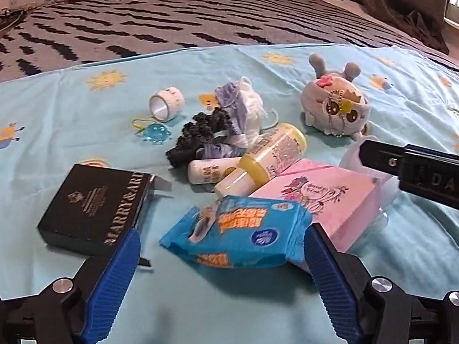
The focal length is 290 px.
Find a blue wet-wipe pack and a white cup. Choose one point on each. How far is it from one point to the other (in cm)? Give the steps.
Blue wet-wipe pack: pixel (237, 232), depth ≈ 15.3 cm
White cup: pixel (165, 104), depth ≈ 29.4 cm
Difference across the image ≈ 11.8 cm
Depth difference = 29.4 − 15.3 = 14.1 cm
Total distance = √(difference across the image² + depth difference²) = √(11.8² + 14.1²) = 18.4 cm
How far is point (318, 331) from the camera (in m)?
0.140
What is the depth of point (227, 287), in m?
0.164
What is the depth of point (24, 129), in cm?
28.6
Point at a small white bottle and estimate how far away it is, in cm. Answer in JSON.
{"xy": [201, 171], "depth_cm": 22.3}
